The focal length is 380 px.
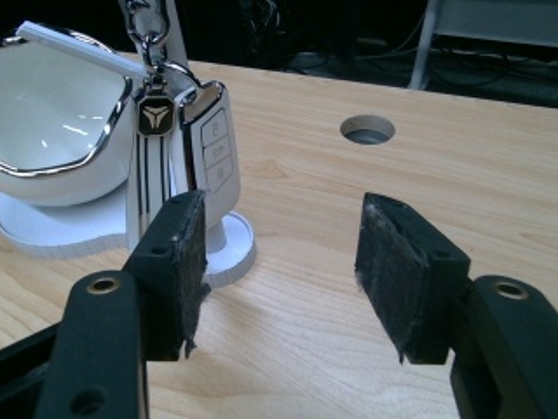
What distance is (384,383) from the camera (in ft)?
0.660

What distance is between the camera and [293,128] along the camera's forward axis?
37.2cm

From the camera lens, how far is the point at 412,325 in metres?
0.078

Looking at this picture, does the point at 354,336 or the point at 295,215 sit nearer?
the point at 354,336

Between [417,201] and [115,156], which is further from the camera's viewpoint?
[417,201]

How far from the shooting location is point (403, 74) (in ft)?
5.690

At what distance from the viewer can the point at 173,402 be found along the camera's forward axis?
19.7 centimetres

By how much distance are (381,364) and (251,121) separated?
0.262 m

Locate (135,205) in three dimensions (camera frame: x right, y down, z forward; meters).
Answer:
(-0.068, -0.002, 0.174)

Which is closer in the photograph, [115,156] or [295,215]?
[115,156]

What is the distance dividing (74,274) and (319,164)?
0.696 ft

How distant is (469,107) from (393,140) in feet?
0.313

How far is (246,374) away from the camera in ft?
0.679

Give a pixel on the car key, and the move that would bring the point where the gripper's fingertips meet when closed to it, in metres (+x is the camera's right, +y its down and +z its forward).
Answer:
[208,149], offset (-0.034, -0.034, 0.062)

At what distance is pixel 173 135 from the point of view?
160 millimetres

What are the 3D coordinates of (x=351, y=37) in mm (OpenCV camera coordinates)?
(301, -722, 1611)

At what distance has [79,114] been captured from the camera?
1.039ft

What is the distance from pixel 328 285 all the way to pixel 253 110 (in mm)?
225
